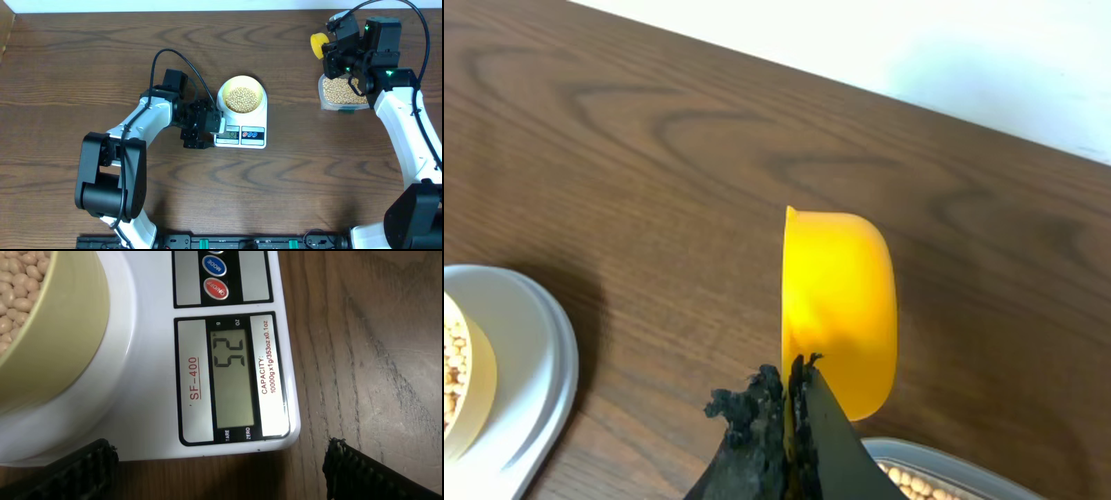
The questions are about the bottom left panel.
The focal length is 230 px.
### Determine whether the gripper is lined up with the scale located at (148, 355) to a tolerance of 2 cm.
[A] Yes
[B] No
[B] No

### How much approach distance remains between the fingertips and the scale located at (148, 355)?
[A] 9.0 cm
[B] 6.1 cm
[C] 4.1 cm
[C] 4.1 cm

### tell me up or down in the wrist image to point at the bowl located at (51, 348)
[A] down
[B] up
[B] up

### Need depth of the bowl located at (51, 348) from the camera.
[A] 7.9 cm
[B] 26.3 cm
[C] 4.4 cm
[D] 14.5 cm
[A] 7.9 cm

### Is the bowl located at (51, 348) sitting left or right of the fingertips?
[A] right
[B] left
[B] left

